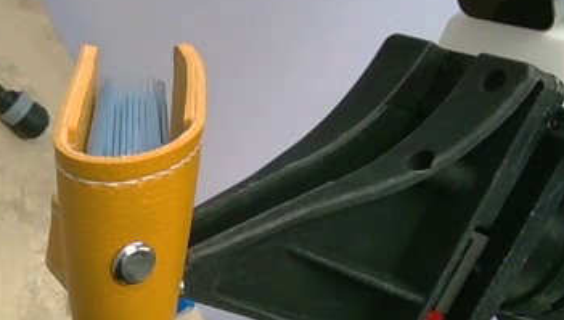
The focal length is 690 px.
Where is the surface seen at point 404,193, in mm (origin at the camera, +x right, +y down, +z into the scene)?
(35, 11, 214)

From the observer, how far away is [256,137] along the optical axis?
82.4 cm

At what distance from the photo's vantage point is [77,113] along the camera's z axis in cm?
10.1

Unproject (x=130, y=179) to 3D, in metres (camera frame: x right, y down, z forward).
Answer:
(-0.020, 0.003, 0.091)

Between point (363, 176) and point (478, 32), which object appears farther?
point (478, 32)

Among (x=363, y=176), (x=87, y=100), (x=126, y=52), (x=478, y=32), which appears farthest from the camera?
(x=126, y=52)

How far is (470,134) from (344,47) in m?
0.589

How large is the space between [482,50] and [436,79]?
20 millimetres

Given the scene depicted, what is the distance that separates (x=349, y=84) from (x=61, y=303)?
38.7 cm

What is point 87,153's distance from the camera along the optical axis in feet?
0.328

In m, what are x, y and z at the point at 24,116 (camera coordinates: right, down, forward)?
(-0.266, -0.046, 0.690)

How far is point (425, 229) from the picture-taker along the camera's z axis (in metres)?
0.218

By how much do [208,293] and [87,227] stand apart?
0.342ft

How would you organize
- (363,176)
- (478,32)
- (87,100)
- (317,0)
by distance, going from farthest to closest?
(317,0), (478,32), (363,176), (87,100)

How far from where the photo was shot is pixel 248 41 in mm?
823

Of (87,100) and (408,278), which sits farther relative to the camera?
(408,278)

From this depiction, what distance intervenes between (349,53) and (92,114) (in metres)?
0.693

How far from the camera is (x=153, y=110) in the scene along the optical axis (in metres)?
0.110

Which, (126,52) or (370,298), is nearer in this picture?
(370,298)

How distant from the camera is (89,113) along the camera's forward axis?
107 millimetres

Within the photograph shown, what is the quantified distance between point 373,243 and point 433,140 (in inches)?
1.36

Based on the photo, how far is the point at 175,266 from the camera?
10.2cm

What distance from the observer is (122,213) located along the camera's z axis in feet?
0.303
